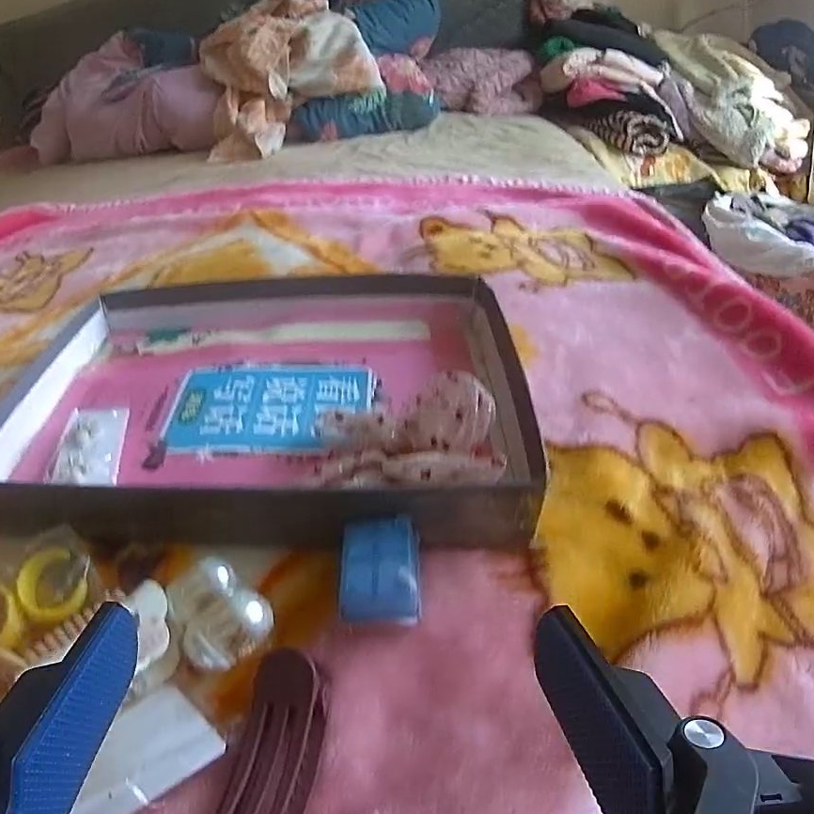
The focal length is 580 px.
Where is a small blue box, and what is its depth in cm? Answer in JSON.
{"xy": [380, 568], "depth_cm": 22.5}
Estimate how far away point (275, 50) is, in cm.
100.7
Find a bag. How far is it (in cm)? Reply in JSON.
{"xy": [30, 596], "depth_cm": 23.8}
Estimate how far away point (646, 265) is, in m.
0.479
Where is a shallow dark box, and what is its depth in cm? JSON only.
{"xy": [246, 516], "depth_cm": 25.2}
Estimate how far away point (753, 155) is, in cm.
110.5
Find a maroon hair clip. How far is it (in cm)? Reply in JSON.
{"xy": [265, 774], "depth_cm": 18.6}
